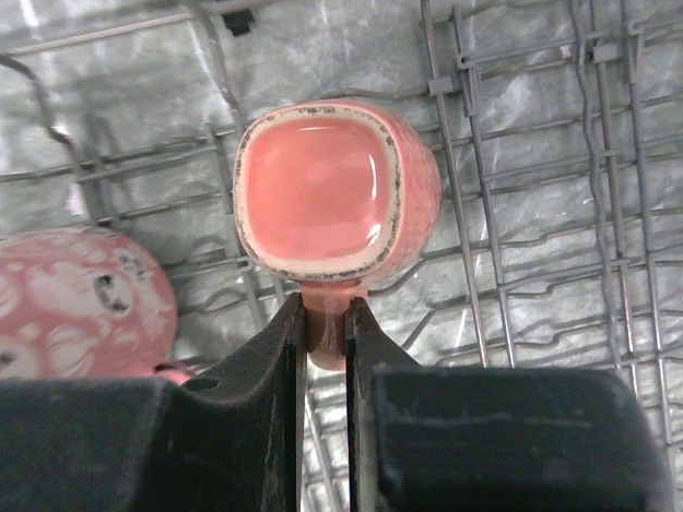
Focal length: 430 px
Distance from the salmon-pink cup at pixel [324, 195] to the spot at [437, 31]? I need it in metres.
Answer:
about 0.151m
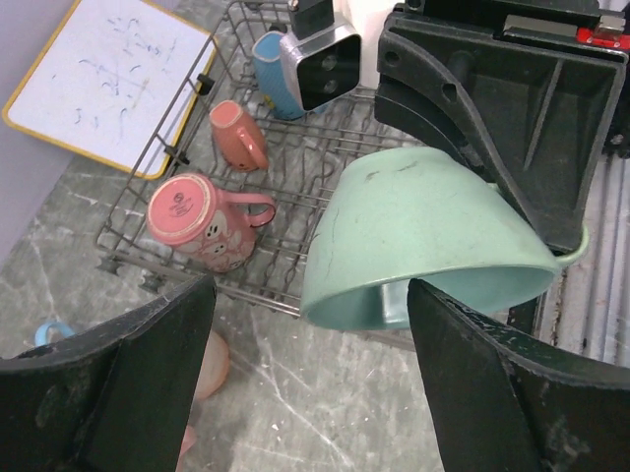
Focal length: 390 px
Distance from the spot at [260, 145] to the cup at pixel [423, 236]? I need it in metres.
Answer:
about 0.455m
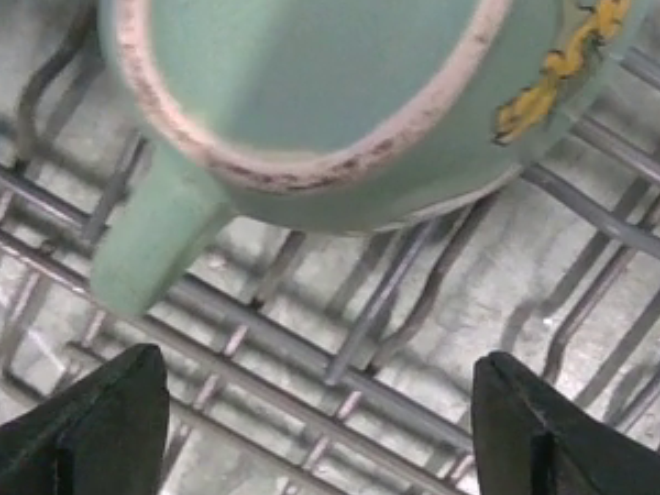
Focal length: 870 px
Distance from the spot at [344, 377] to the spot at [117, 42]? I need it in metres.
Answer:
about 0.106m
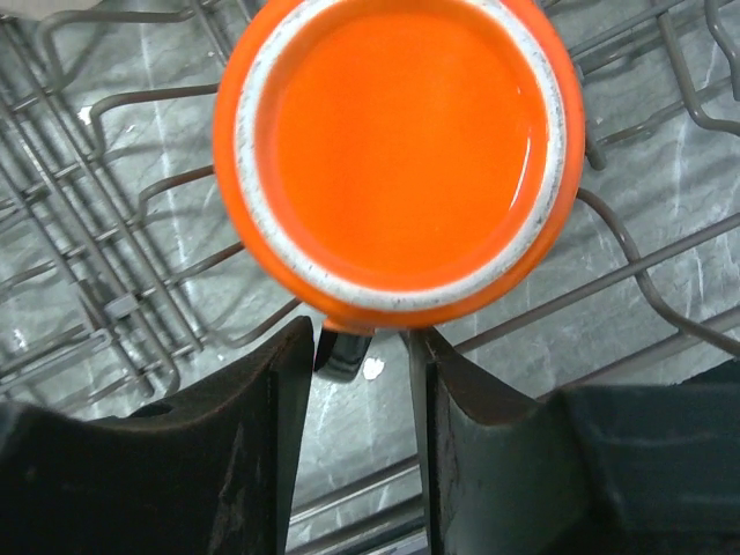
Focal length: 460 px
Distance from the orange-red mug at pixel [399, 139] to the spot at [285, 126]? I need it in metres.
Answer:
about 0.026m
